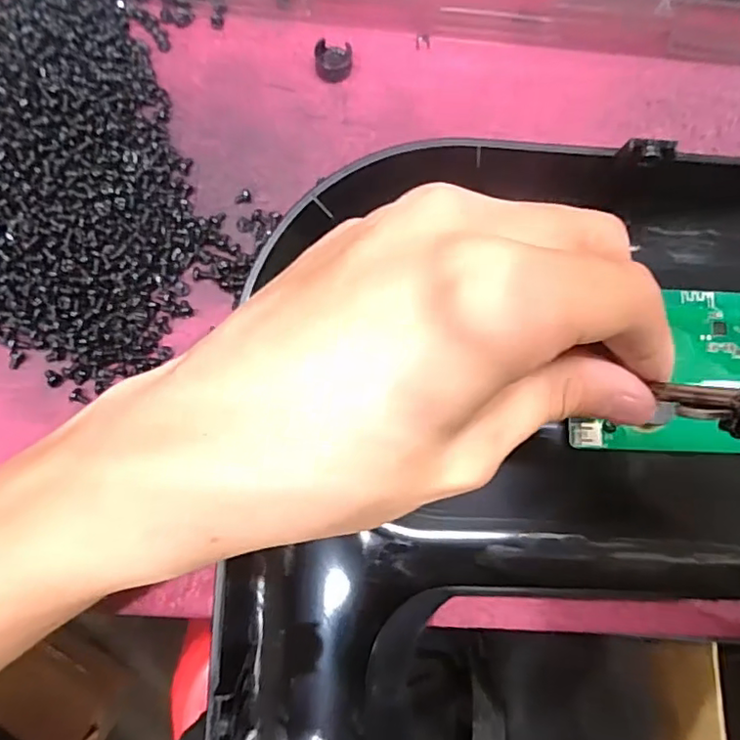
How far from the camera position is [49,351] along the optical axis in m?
0.210

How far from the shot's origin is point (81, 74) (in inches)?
8.60

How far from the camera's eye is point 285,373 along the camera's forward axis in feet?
0.413

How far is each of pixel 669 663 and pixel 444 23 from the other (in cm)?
45.3

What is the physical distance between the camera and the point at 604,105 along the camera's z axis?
0.242m

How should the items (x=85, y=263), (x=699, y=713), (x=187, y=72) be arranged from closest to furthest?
(x=85, y=263), (x=187, y=72), (x=699, y=713)

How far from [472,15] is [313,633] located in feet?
0.804

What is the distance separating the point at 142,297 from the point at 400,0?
0.520 feet

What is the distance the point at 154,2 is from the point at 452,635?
42.0 cm

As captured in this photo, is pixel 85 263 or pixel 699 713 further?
pixel 699 713

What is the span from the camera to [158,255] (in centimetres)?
21.3

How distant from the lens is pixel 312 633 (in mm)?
198

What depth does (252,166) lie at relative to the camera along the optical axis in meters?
0.226

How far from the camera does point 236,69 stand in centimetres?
23.4

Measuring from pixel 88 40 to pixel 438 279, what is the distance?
19.7cm

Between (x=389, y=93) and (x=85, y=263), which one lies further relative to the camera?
(x=389, y=93)

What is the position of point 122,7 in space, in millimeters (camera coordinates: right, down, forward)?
(-96, -141, 232)

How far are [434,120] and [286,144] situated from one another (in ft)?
0.194

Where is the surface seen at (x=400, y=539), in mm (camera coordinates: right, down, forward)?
(11, 59, 208)

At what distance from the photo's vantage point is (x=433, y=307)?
0.353 ft

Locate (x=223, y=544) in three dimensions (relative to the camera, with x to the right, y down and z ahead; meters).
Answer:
(-0.032, 0.038, 0.128)

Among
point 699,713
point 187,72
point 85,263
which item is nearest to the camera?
point 85,263

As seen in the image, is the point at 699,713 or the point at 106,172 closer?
the point at 106,172
